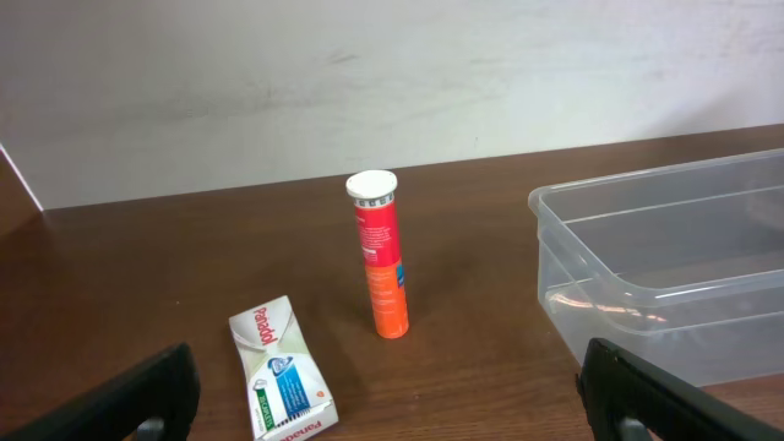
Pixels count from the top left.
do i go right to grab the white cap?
No
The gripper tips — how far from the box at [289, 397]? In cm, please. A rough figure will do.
18 centimetres
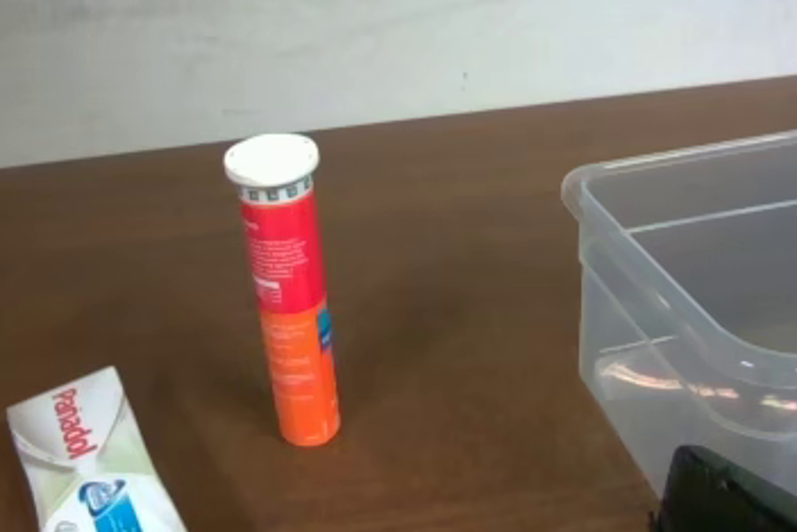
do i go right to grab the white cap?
No
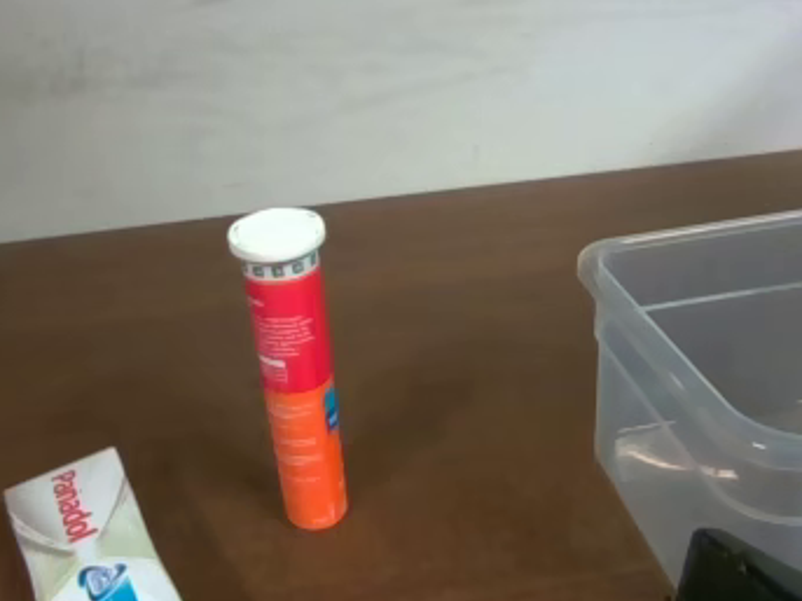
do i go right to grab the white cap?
No
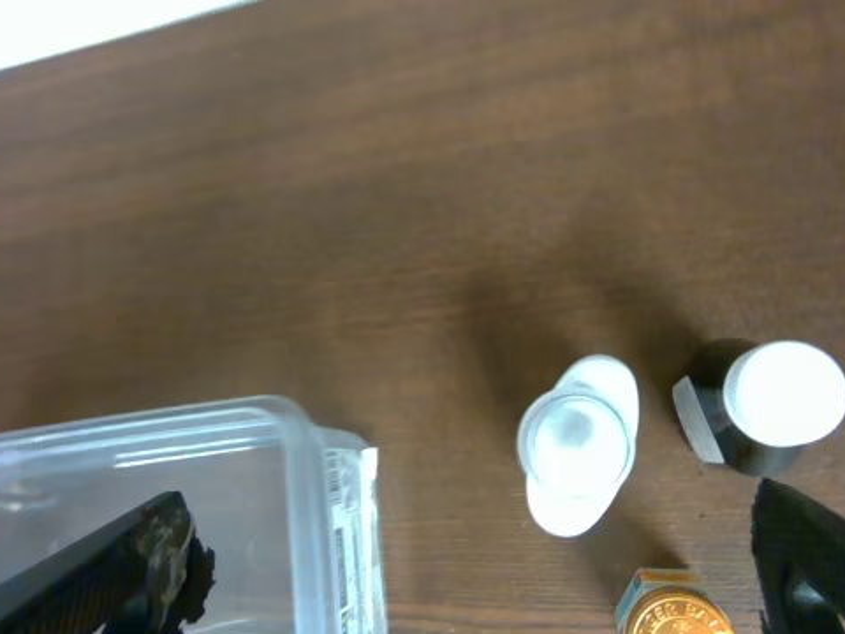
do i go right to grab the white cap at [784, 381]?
Yes
